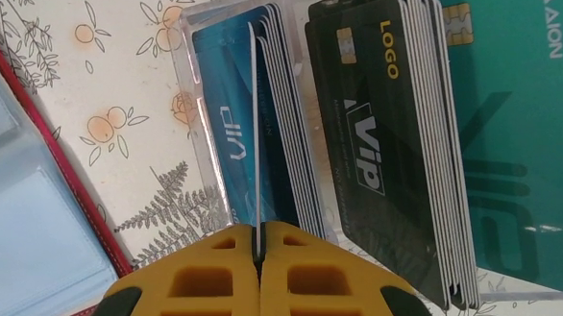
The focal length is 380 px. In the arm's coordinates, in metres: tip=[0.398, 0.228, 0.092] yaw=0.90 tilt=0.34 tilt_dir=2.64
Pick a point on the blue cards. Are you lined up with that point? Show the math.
Blue cards: pixel (228, 135)
Going straight down, the gripper lands at: (264, 199)
Gap right in the image ~ -0.014 m
Gap up in the image ~ 0.017 m
Image right, in the arm's axes = (cos(yaw), sin(yaw)) = (cos(0.90), sin(0.90)) = (0.622, 0.783)
Image up, in the arm's axes = (-sin(yaw), cos(yaw)) = (-0.783, 0.622)
Move = gap right * image right + gap up * image up = -0.014 * (0.622, 0.783) + 0.017 * (-0.783, 0.622) = (-0.022, 0.000) m
Target = tip + move = (0.398, 0.228) + (-0.022, 0.000) = (0.376, 0.228) m
Distance to move = sqrt((-0.022)**2 + 0.000**2) = 0.022 m
Lined up (within 0.02 m)? 0.022 >= 0.02, so no
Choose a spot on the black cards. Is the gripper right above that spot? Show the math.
Black cards: pixel (373, 164)
Going straight down, the gripper lands at: (264, 199)
Gap right in the image ~ 0.034 m
Gap up in the image ~ 0.012 m
Image right, in the arm's axes = (cos(yaw), sin(yaw)) = (cos(0.90), sin(0.90)) = (0.622, 0.783)
Image up, in the arm's axes = (-sin(yaw), cos(yaw)) = (-0.783, 0.622)
Move = gap right * image right + gap up * image up = 0.034 * (0.622, 0.783) + 0.012 * (-0.783, 0.622) = (0.012, 0.034) m
Target = tip + move = (0.398, 0.228) + (0.012, 0.034) = (0.410, 0.262) m
Distance to move = sqrt(0.012**2 + 0.034**2) = 0.036 m
Lined up (within 0.02 m)? 0.036 >= 0.02, so no
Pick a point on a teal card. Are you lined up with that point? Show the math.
Teal card: pixel (511, 115)
Going straight down, the gripper lands at: (264, 199)
Gap right in the image ~ 0.067 m
Gap up in the image ~ 0.030 m
Image right, in the arm's axes = (cos(yaw), sin(yaw)) = (cos(0.90), sin(0.90)) = (0.622, 0.783)
Image up, in the arm's axes = (-sin(yaw), cos(yaw)) = (-0.783, 0.622)
Move = gap right * image right + gap up * image up = 0.067 * (0.622, 0.783) + 0.030 * (-0.783, 0.622) = (0.018, 0.071) m
Target = tip + move = (0.398, 0.228) + (0.018, 0.071) = (0.416, 0.299) m
Distance to move = sqrt(0.018**2 + 0.071**2) = 0.073 m
Lined up (within 0.02 m)? 0.073 >= 0.02, so no
